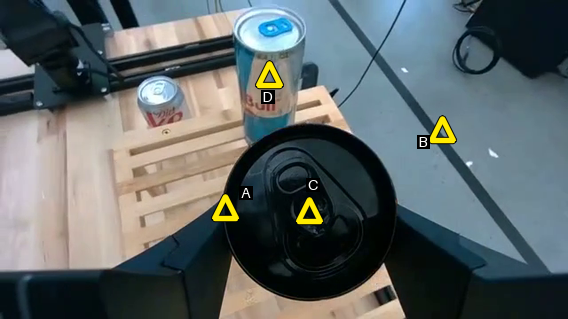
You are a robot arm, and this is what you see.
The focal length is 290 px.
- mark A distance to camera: 0.09 metres
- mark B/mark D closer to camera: Mark D
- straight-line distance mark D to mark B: 1.69 metres
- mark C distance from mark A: 0.03 metres
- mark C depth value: 0.09 metres
